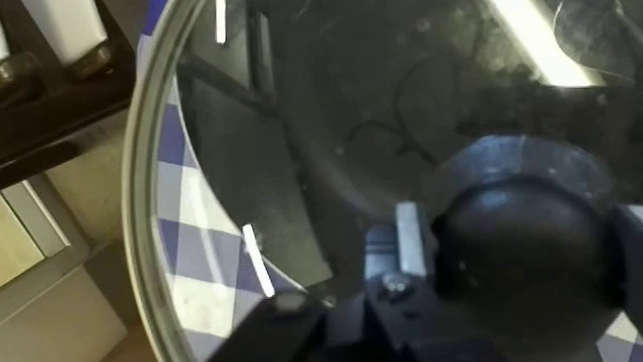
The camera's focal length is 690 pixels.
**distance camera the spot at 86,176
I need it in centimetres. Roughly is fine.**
138 centimeters.

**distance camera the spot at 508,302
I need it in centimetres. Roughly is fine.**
16 centimeters.

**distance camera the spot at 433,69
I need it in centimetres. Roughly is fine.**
21 centimeters.

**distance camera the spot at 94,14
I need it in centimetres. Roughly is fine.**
81 centimeters.

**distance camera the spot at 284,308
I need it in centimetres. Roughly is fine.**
12 centimeters.

